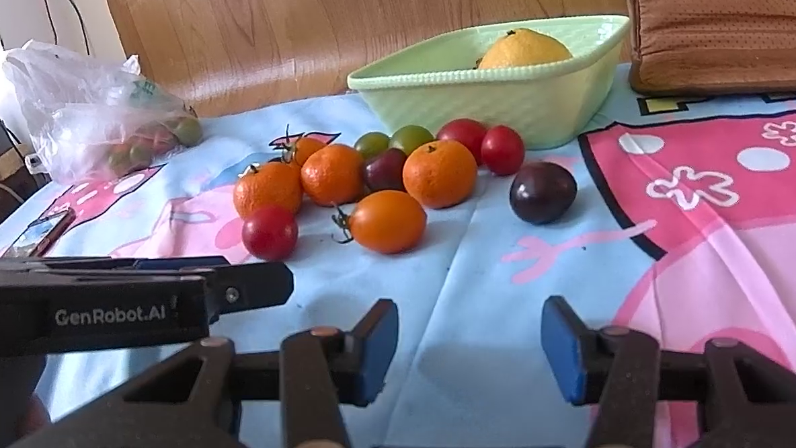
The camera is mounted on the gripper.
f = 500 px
Edge to edge, the orange tomato spans 1.4 inches.
In reality, the dark plum is 1.1 inches wide.
